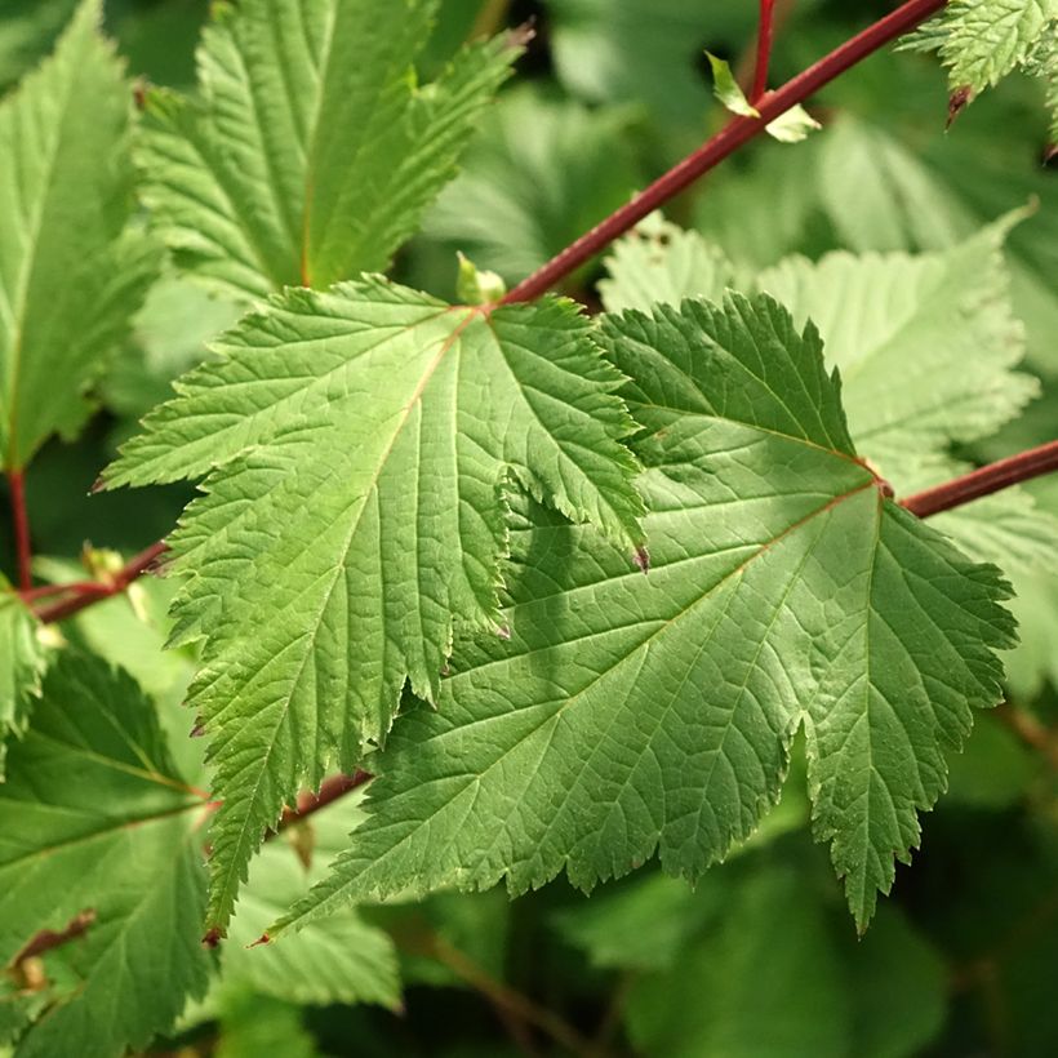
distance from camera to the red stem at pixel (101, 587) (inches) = 10.2
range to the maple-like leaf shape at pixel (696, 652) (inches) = 8.3
